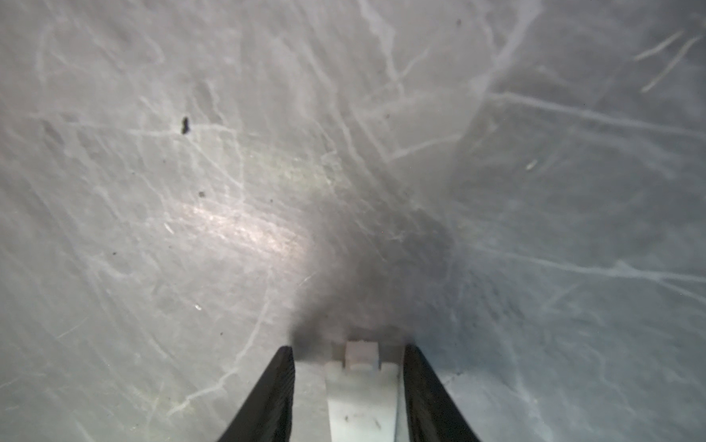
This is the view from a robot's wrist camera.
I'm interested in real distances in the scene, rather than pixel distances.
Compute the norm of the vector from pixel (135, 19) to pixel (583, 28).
10.7 centimetres
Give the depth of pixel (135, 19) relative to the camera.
6.5 centimetres
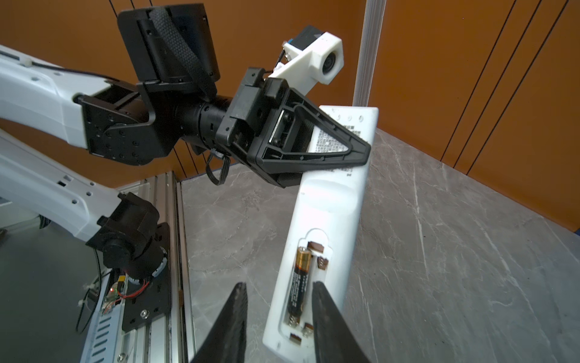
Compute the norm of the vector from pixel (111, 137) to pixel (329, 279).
23.2 centimetres
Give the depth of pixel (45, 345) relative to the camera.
31.6 centimetres
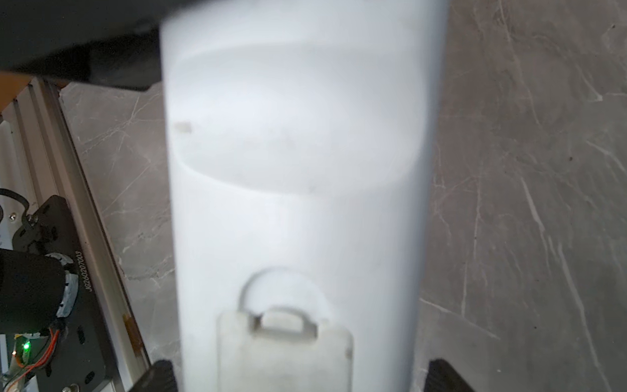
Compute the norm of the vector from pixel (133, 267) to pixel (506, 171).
30.3 centimetres
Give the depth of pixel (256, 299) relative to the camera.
6.2 centimetres
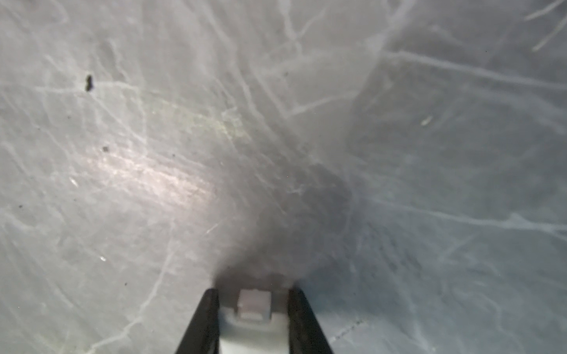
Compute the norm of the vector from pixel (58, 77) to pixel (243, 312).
8.9 centimetres
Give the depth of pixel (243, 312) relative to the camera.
9.1 centimetres
